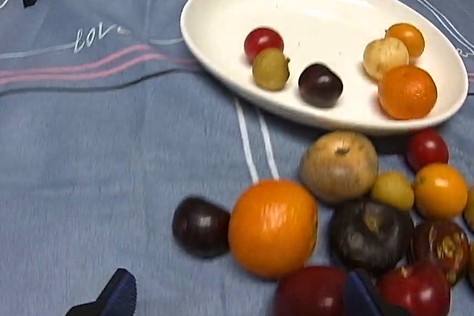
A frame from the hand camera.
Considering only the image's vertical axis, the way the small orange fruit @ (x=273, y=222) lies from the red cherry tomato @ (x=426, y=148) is down.
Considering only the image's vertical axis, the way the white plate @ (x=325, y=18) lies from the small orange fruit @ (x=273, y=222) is up.
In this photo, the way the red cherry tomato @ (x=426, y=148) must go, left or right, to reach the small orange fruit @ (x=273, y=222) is left.
